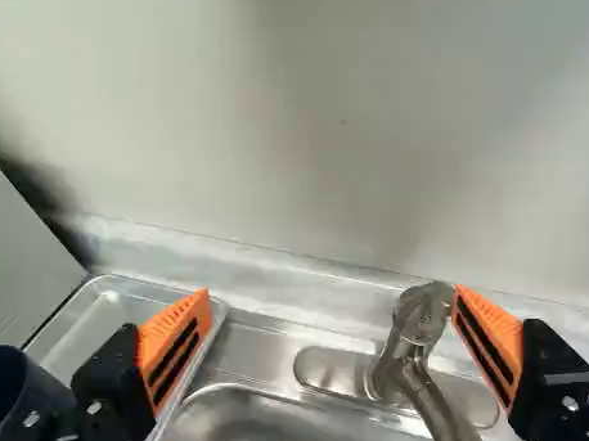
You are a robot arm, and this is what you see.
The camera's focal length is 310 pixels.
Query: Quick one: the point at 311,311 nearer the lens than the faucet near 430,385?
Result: No
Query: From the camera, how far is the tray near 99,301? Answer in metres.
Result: About 0.521 m
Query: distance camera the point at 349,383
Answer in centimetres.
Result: About 39.4 cm
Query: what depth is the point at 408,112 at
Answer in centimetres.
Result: About 26.0 cm
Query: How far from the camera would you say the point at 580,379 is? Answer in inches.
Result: About 3.6 in
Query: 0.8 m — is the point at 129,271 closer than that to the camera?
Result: Yes
